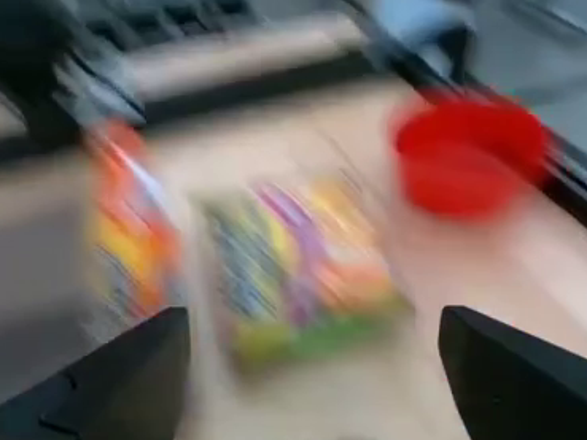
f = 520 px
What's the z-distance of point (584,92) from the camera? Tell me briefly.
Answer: Looks like 224.3 cm.
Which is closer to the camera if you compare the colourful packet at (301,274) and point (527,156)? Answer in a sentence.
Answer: It looks like the colourful packet at (301,274) is nearer.
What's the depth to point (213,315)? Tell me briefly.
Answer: About 33.5 cm from the camera.
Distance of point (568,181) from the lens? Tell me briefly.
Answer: 39.3 cm from the camera.
